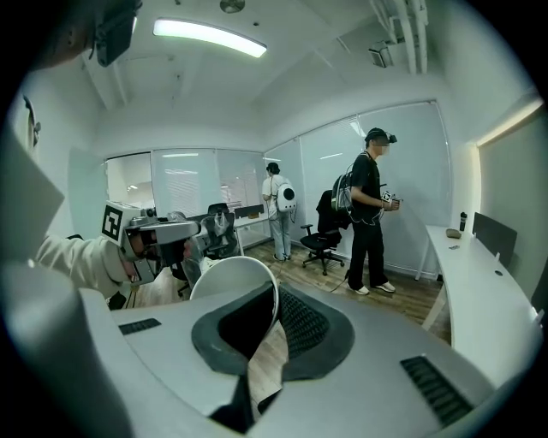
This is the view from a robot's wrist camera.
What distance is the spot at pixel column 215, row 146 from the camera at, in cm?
235.8

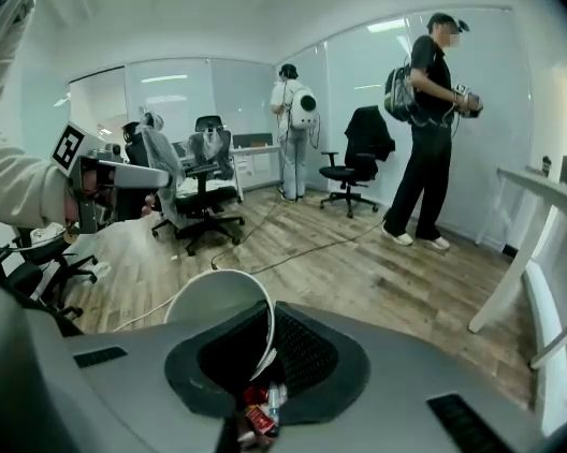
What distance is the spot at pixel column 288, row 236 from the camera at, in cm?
136.5

